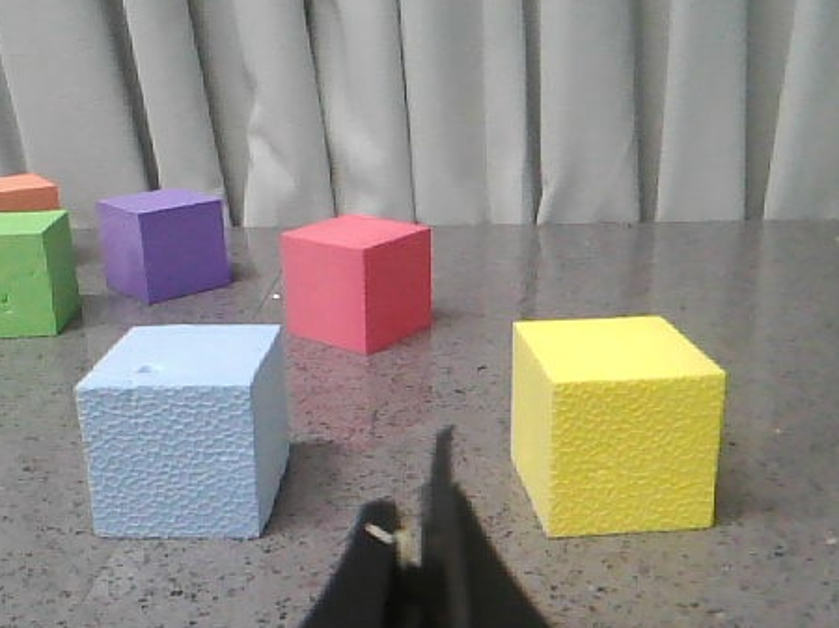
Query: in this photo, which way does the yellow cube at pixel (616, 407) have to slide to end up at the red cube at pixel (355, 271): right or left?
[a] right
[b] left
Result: b
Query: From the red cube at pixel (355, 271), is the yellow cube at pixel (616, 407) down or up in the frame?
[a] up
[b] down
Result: b
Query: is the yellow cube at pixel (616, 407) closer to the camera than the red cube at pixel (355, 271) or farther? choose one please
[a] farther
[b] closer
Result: b
